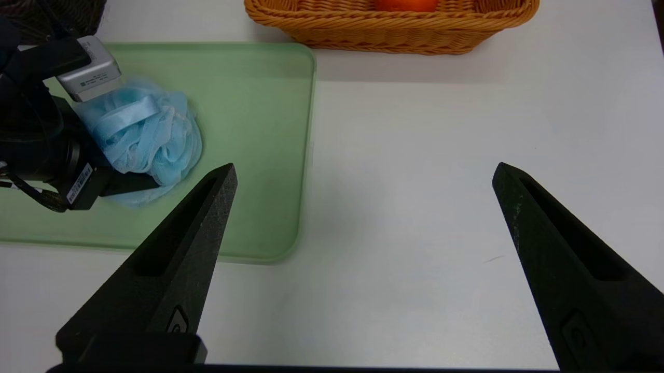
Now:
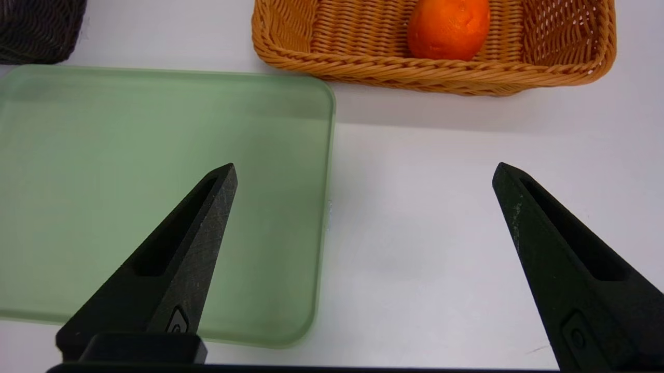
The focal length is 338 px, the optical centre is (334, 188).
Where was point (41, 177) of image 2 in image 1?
hidden
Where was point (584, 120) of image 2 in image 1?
[531, 71]
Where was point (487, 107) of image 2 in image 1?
[447, 63]
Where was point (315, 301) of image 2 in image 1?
[299, 225]
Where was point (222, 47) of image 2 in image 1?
[222, 24]
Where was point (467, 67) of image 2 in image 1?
[417, 16]
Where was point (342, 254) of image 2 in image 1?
[322, 186]
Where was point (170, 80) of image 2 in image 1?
[177, 51]
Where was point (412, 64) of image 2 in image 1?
[372, 16]
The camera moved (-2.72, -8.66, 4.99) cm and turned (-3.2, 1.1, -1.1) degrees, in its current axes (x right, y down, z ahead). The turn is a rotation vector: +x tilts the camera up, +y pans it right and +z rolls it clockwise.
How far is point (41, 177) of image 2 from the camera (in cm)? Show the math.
Match in image 1: hidden, so can't triangulate
Depth ≈ 35.5 cm
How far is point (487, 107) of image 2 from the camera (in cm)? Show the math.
Match in image 1: (447, 63)
Lens distortion: small
With the camera's turn undone = (447, 63) rotated by (3.2, -1.1, 1.1) degrees = (445, 44)
Disparity in y = 44 - 107 = -63 px
Pixels from centre = 44 - 188 = -144 px
Depth = (focal length * move down - pixels from centre * move ahead) / disparity = (338 * (-8.66) - (-144) * 4.99) / (-63) = (-2927.08 - (-718.56)) / (-63) = -2208.52 / (-63) = 35.1 cm
